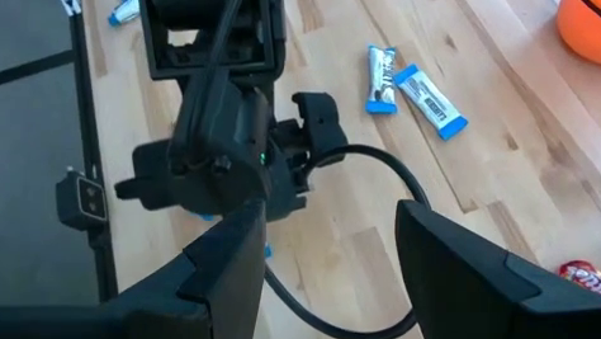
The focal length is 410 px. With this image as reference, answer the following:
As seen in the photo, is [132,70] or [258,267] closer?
[258,267]

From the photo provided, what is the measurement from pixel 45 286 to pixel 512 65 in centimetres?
130.6

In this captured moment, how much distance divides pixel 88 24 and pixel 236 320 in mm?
625

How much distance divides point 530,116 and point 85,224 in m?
0.492

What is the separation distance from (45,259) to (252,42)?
1.273 meters

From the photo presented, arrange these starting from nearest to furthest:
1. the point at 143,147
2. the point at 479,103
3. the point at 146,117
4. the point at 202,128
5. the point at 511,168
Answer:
1. the point at 202,128
2. the point at 143,147
3. the point at 511,168
4. the point at 479,103
5. the point at 146,117

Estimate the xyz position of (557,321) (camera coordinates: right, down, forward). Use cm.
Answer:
(3.1, 1.8, 5.0)

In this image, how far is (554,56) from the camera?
47.2 cm

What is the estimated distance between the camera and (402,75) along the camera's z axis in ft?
1.564

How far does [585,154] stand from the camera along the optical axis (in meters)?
0.427

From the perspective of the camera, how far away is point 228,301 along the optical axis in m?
0.073

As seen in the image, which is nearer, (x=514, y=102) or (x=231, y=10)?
(x=231, y=10)

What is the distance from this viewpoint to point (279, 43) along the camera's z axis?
0.248 meters

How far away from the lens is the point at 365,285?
16.08 inches

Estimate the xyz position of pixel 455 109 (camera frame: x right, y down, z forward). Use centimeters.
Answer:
(17.2, -6.6, 45.3)

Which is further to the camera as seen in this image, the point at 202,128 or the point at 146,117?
the point at 146,117

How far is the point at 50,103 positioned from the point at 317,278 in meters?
1.371

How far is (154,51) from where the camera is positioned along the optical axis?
0.244 m

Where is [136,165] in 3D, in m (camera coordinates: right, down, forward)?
(-0.136, -0.003, 0.342)

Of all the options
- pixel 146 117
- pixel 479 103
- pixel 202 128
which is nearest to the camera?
pixel 202 128

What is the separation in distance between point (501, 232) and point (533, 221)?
3.4cm

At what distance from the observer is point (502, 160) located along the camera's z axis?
43.6 cm

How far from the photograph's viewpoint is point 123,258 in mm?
447
